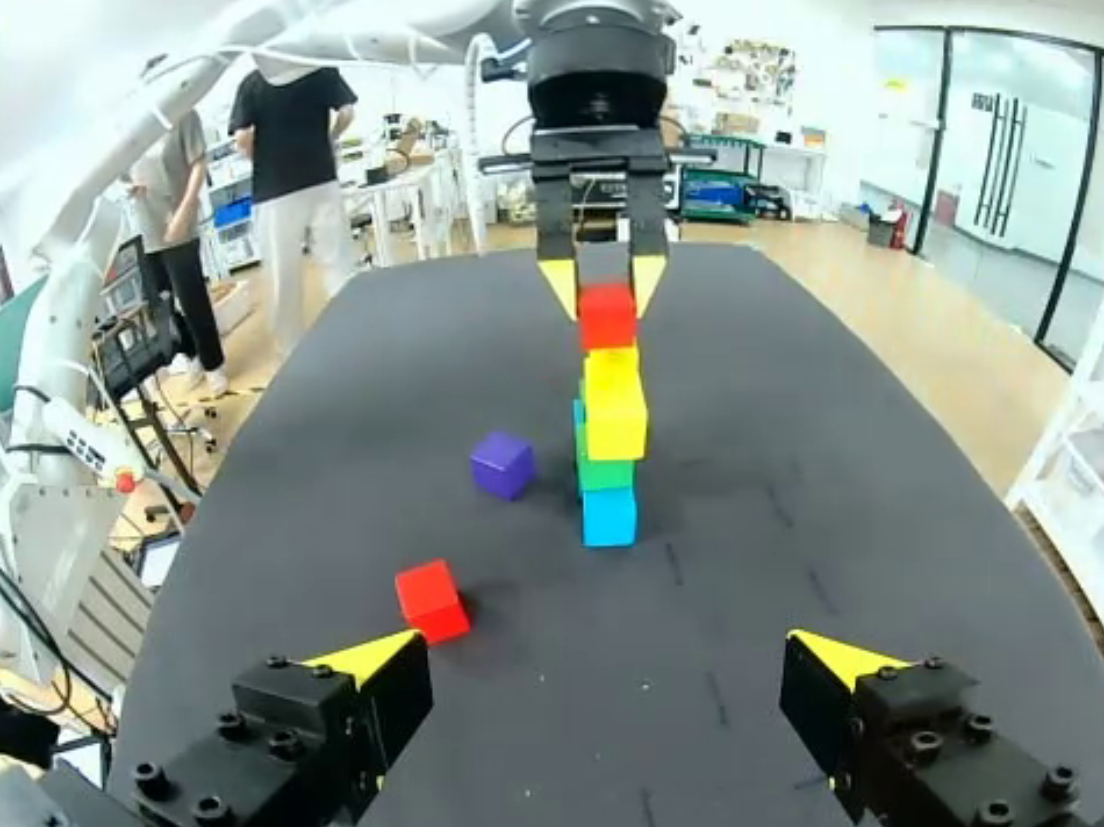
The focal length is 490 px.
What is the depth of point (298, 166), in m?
1.141
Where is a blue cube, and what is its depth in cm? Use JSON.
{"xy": [612, 516], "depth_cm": 28.8}
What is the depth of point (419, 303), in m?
0.574
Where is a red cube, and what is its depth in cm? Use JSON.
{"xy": [426, 588], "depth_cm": 23.5}
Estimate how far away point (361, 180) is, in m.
1.705
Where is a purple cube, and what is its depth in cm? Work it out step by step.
Position in the image: (503, 461)
Endpoints: (474, 450), (530, 478)
Span in the image = √((530 − 474)² + (478 − 450)²) = 63 px
Real span ≈ 4.2 cm
Depth = focal length × real span / span in the image = 490 × 4.2 / 63 = 32.7 cm
